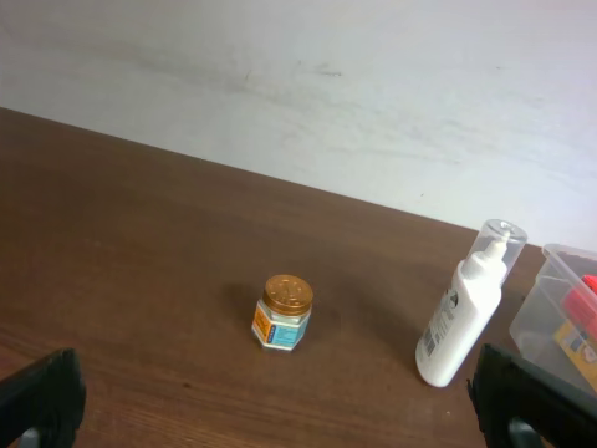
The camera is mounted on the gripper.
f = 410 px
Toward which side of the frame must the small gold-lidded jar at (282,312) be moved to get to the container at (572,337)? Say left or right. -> right
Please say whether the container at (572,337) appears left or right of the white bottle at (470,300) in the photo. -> right
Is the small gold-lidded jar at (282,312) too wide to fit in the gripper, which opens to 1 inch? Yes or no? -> Yes
